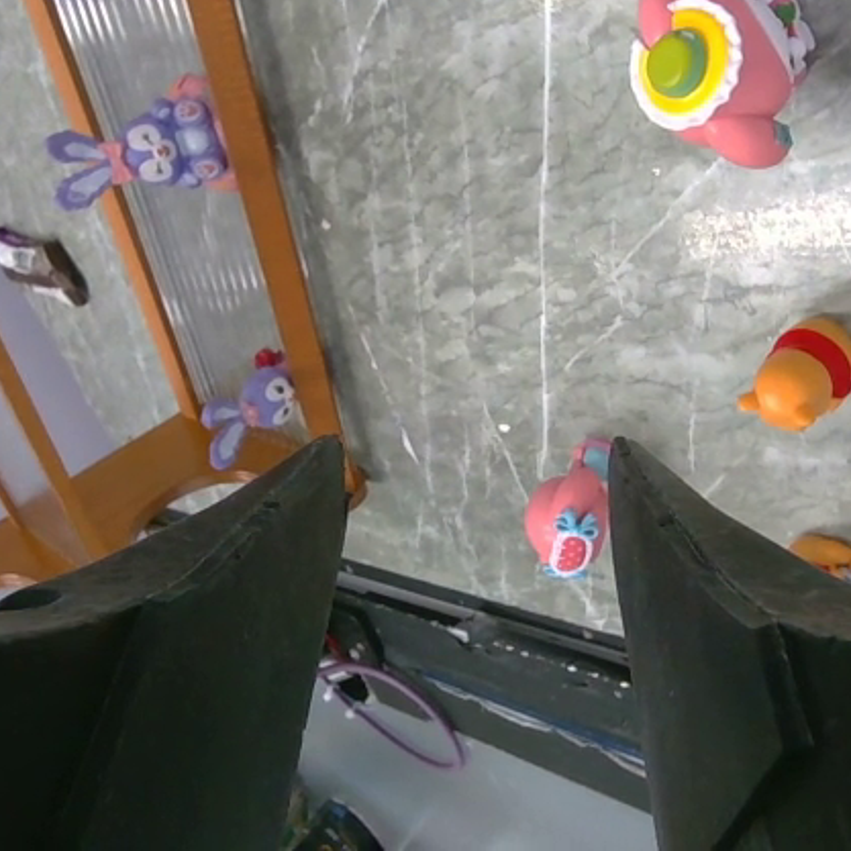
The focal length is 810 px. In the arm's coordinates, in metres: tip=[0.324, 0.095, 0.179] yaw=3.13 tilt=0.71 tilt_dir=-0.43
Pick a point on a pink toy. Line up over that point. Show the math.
Pink toy: pixel (721, 49)
Where the gripper would land: (811, 178)
Offset right in the picture ≈ -0.013 m
Offset up in the picture ≈ 0.049 m
Picture right, in the arm's axes = (cos(yaw), sin(yaw)) = (cos(3.13), sin(3.13)) = (-1.000, 0.012)
Picture up, in the arm's axes = (-sin(yaw), cos(yaw)) = (-0.012, -1.000)
Move = offset right × picture right + offset up × picture up = -0.013 × (-1.000, 0.012) + 0.049 × (-0.012, -1.000) = (0.012, -0.049) m
New position = tip + move = (0.324, 0.095) + (0.012, -0.049) = (0.336, 0.046) m
Distance to move = √(0.012² + (-0.049)²) = 0.050 m
Lined up before the move (within 0.02 m)? 0.050 ≥ 0.02, so no
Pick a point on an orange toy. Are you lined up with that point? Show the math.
Orange toy: pixel (811, 366)
Where the gripper would land: (811, 178)
Offset right in the picture ≈ 0.022 m
Offset up in the picture ≈ -0.048 m
Picture right, in the arm's axes = (cos(yaw), sin(yaw)) = (cos(3.13), sin(3.13)) = (-1.000, 0.012)
Picture up, in the arm's axes = (-sin(yaw), cos(yaw)) = (-0.012, -1.000)
Move = offset right × picture right + offset up × picture up = 0.022 × (-1.000, 0.012) + (-0.048) × (-0.012, -1.000) = (-0.021, 0.048) m
New position = tip + move = (0.324, 0.095) + (-0.021, 0.048) = (0.303, 0.143) m
Distance to move = √((-0.021)² + 0.048²) = 0.052 m
Lined up (within 0.02 m)? 0.052 ≥ 0.02, so no
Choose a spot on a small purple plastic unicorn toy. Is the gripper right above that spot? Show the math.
Small purple plastic unicorn toy: pixel (268, 401)
Where the gripper would land: (811, 178)
Offset right in the picture ≈ -0.258 m
Offset up in the picture ≈ -0.181 m
Picture right, in the arm's axes = (cos(yaw), sin(yaw)) = (cos(3.13), sin(3.13)) = (-1.000, 0.012)
Picture up, in the arm's axes = (-sin(yaw), cos(yaw)) = (-0.012, -1.000)
Move = offset right × picture right + offset up × picture up = -0.258 × (-1.000, 0.012) + (-0.181) × (-0.012, -1.000) = (0.260, 0.178) m
New position = tip + move = (0.324, 0.095) + (0.260, 0.178) = (0.584, 0.273) m
Distance to move = √(0.260² + 0.178²) = 0.315 m
Lined up (within 0.02 m)? 0.315 ≥ 0.02, so no
